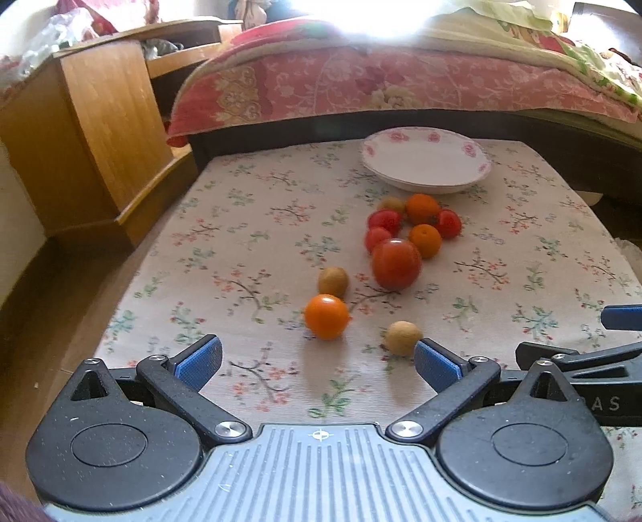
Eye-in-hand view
toward the white floral plate seen at <426, 160>, the camera-relative depth direction for the orange tomato seen at <326, 314>: farther
To place the orange tomato seen at <326, 314> at the white floral plate seen at <426, 160>, the robot would have to move it horizontally to the right in the image.
the white floral plate seen at <426, 160> is the destination; in depth from the camera, the big red tomato seen at <395, 258> goes farther
